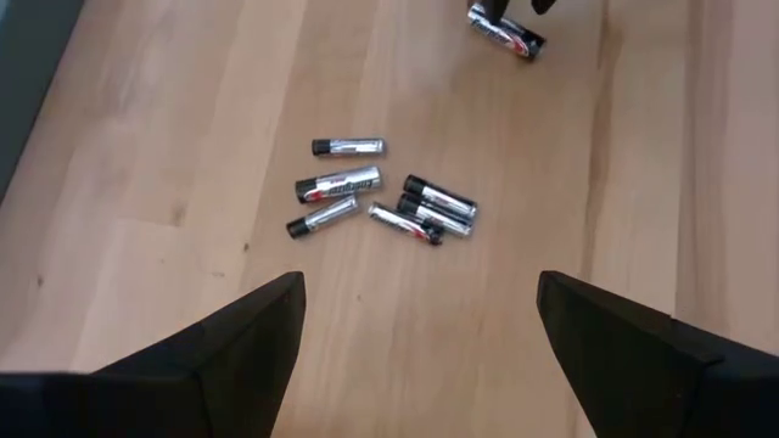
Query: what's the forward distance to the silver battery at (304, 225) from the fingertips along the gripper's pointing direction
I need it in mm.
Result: 113 millimetres.
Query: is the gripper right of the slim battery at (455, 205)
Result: Nope.
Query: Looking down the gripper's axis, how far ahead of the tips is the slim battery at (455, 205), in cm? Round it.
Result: 11 centimetres.
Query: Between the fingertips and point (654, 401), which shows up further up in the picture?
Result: The fingertips.
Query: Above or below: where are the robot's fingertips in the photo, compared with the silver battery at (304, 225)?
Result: Below.
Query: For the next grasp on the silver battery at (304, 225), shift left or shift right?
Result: Left.
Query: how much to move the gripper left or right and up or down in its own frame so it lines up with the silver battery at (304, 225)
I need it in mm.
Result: Left by 60 millimetres, down by 22 millimetres.
